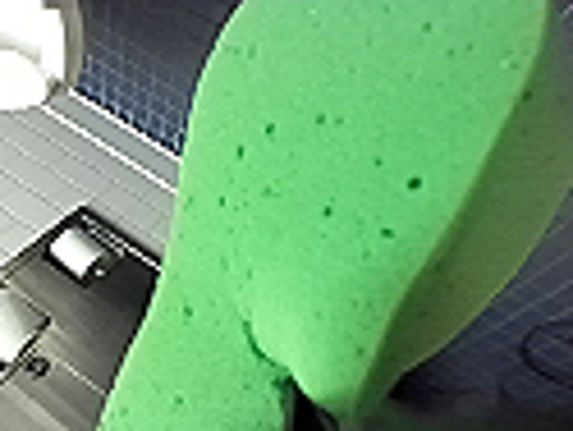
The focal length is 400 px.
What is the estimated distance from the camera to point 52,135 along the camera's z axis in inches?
41.35

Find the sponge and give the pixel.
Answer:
(359,194)

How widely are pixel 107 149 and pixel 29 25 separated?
1.449 feet

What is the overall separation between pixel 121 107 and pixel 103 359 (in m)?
0.690

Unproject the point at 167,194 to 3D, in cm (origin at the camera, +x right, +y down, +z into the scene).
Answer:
(-31.8, -5.5, 104.2)

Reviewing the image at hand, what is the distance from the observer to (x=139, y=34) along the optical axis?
0.932 m

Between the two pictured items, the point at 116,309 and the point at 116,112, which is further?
the point at 116,112

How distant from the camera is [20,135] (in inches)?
40.15

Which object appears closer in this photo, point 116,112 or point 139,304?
point 139,304

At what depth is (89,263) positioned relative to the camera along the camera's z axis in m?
0.832

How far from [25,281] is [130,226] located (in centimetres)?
25.7

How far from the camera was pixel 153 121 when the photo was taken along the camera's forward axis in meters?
1.075

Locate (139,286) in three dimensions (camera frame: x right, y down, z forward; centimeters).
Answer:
(-32.5, 15.8, 85.9)

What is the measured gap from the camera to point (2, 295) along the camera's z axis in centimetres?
72.3

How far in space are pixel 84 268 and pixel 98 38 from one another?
0.590 meters

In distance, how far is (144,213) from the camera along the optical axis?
0.987 metres

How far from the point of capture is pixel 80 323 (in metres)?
0.774
